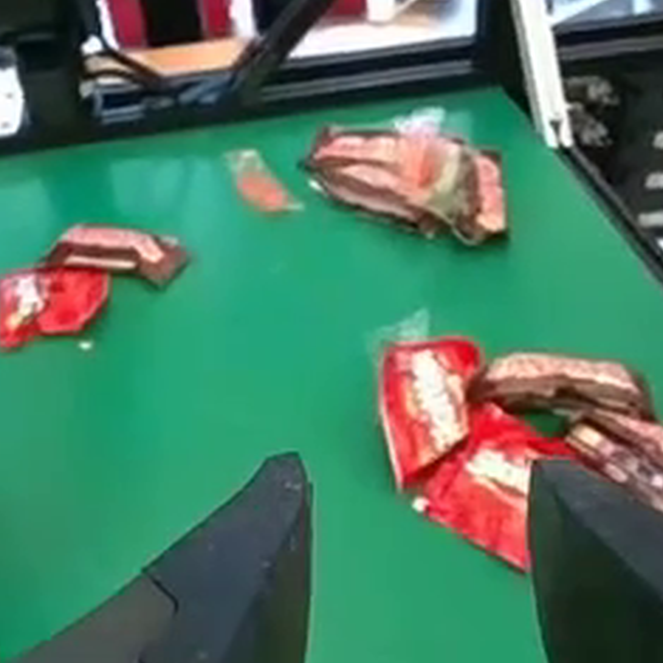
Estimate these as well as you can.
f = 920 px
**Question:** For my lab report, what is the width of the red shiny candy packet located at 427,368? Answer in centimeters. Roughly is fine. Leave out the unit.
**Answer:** 4

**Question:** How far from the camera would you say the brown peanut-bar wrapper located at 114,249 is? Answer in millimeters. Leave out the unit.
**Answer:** 580

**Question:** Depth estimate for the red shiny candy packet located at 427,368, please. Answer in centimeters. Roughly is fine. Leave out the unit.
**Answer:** 45

